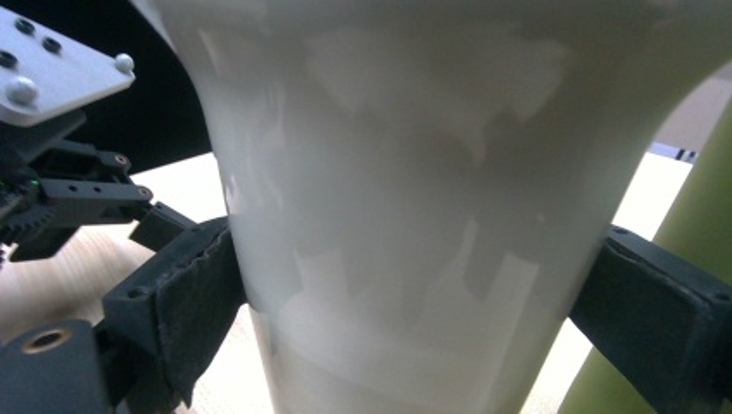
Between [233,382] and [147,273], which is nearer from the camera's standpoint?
[147,273]

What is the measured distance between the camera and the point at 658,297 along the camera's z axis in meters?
0.064

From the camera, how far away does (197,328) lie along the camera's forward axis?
71 millimetres

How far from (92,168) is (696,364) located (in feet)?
0.730

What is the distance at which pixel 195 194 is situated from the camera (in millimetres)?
276

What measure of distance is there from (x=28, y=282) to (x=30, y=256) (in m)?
0.048

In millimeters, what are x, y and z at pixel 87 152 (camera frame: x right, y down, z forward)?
(-132, -26, 177)

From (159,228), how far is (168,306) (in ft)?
0.459

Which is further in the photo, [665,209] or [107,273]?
[665,209]

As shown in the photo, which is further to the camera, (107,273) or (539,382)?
(107,273)

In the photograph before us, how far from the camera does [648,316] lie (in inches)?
2.60

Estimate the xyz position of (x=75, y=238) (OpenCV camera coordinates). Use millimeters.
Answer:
(-177, 20, 227)

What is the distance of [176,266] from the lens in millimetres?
69

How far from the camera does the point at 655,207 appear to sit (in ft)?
0.954

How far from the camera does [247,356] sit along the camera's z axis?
0.538 feet

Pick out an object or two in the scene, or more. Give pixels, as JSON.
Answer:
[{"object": "tumbler", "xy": [406, 214]}, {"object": "bottle", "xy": [696, 259]}]

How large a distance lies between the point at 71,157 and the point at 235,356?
0.116 metres

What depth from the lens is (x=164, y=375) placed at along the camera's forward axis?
0.209 ft
